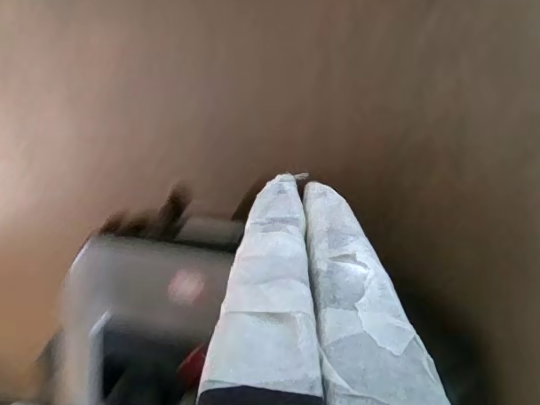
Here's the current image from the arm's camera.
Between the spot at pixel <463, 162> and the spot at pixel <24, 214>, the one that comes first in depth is the spot at pixel <463, 162>.
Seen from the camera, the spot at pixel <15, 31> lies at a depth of 0.871 m.
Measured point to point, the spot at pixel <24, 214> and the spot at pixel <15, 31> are 0.311 m apart.
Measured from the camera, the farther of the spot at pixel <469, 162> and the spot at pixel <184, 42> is the spot at pixel <184, 42>.
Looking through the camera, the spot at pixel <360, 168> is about 0.673 m away.
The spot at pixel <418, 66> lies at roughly 0.611 m from the camera.
